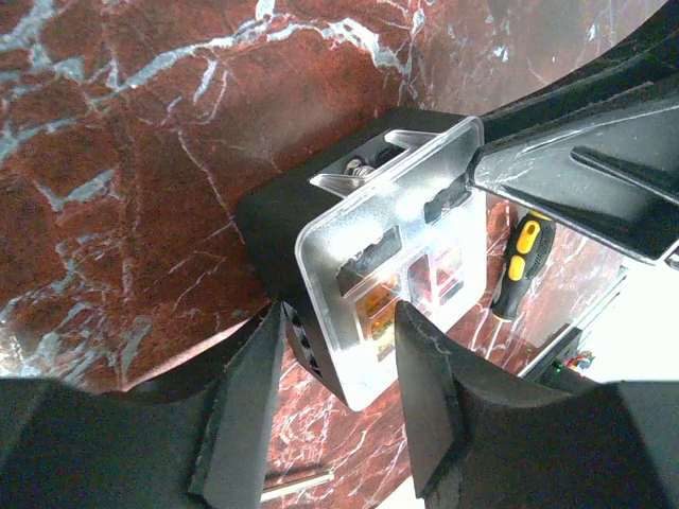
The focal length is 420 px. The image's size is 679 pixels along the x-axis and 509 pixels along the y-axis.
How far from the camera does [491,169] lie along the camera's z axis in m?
0.138

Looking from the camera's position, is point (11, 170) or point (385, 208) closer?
point (11, 170)

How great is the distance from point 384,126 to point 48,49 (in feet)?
0.321

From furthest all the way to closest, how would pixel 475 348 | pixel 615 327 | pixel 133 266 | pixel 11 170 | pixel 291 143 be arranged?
pixel 615 327, pixel 475 348, pixel 291 143, pixel 133 266, pixel 11 170

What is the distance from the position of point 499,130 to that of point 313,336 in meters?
0.112

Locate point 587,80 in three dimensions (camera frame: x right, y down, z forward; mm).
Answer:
(94, -67, 157)

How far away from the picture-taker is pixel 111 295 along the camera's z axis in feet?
0.373

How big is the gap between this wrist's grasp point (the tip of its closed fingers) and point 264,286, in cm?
2.2

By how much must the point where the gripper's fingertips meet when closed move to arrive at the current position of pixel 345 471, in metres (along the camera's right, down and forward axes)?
(0.009, 0.109, 0.094)

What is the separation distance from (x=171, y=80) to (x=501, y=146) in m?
0.100

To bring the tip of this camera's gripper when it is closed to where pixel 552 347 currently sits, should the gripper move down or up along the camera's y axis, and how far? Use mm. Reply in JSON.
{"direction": "down", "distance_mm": 88}

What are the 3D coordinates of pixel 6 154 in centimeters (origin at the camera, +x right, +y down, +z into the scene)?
(-7.1, -2.2, 8.8)

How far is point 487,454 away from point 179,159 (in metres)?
0.101

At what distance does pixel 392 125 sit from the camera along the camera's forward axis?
0.480 ft

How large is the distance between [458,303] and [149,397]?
0.460ft

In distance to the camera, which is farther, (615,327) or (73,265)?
(615,327)

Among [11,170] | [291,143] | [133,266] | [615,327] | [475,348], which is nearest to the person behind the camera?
[11,170]

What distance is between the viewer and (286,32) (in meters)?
0.121

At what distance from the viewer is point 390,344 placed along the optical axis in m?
0.154

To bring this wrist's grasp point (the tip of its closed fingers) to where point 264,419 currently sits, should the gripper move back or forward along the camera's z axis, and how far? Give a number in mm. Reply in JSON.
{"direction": "back", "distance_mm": 43}

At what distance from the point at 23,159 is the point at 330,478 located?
21.2 centimetres

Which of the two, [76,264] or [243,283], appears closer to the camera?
[76,264]

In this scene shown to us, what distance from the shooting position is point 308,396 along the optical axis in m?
0.192

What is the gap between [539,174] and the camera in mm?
139

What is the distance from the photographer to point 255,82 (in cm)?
12.0

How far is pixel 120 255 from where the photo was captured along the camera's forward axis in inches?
4.38

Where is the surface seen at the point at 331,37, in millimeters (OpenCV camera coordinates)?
(-3, -70, 132)
